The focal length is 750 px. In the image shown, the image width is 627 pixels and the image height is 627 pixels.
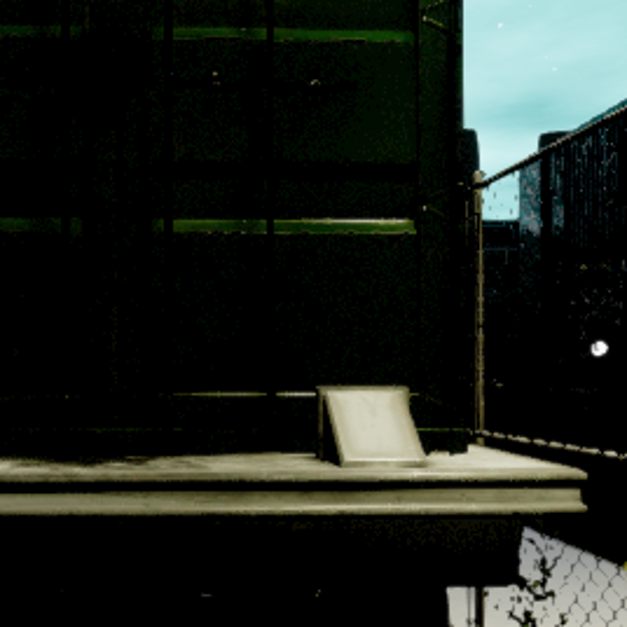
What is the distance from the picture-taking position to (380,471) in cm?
231

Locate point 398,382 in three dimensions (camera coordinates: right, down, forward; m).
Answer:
(0.29, 0.27, 2.84)

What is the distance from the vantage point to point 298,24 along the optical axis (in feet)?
9.54

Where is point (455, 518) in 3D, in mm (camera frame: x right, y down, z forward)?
(413, 635, 2341)

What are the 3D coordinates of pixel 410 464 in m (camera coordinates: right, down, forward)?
(0.29, 0.48, 2.39)

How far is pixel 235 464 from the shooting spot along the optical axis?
240cm

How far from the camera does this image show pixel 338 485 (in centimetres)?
227

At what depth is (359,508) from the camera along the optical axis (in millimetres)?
2276

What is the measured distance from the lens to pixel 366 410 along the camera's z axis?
2.54 metres

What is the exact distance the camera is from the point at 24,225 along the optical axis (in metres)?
2.62

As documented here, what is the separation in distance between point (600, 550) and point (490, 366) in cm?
533

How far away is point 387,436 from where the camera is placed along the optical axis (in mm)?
2461

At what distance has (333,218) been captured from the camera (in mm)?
2874
